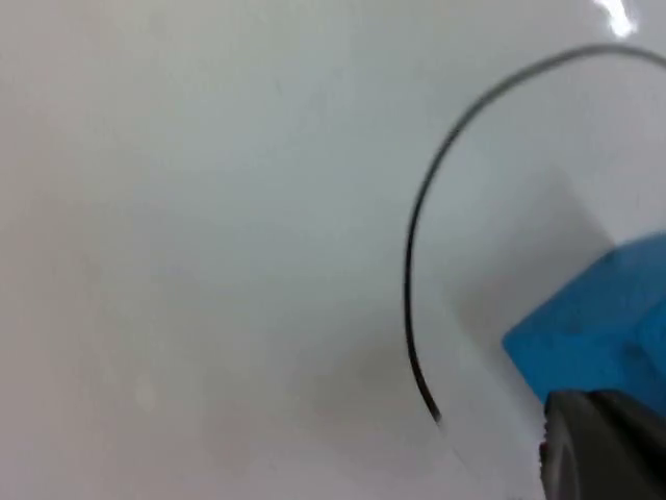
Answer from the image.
The point at (191, 314) appears at a camera distance of 159 mm.
Measured in 3D, the distance from the point at (444, 108) to the point at (382, 248) is 46 mm.
Straight-line distance, the point at (486, 417) to the point at (15, 413): 117 mm.
The point at (444, 108) has a depth from the camera of 186 mm.
From where the picture was taken, the point at (486, 417) is about 174 mm away.
From the lens, the point at (358, 448) is about 164 mm away.
Between the point at (15, 413) and the point at (427, 30), the one more in the foreground is the point at (15, 413).
